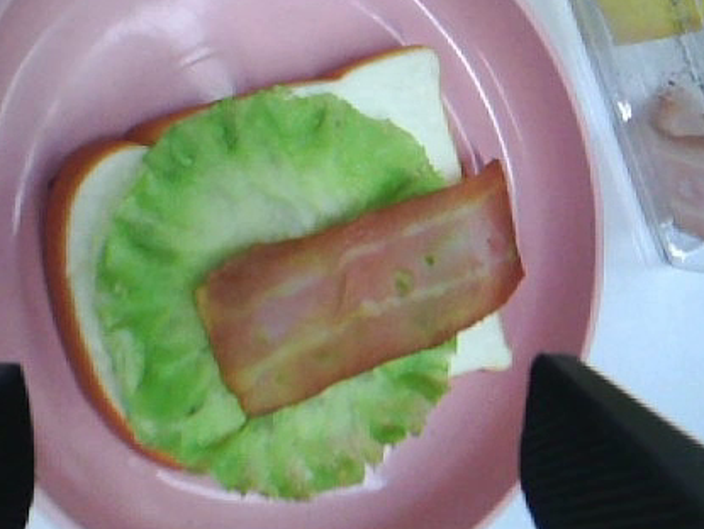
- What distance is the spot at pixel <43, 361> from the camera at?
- Around 21.7 cm.
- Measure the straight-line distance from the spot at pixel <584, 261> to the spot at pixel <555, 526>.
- I'd say 18.5 cm.
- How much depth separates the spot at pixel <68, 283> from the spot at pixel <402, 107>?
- The spot at pixel <402, 107> is farther by 4.8 cm.
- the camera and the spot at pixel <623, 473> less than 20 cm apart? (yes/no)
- Yes
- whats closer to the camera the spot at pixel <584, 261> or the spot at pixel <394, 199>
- It's the spot at pixel <394, 199>.
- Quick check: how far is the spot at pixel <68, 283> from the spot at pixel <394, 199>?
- They're about 9.6 cm apart.
